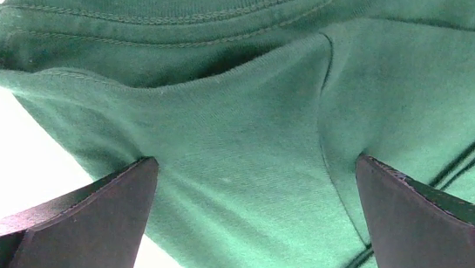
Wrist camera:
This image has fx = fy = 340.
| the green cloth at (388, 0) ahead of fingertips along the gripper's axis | 1.2 inches. |
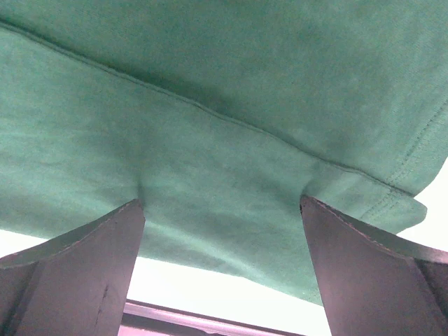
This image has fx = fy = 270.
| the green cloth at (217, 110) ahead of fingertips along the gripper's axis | 0.8 inches. |
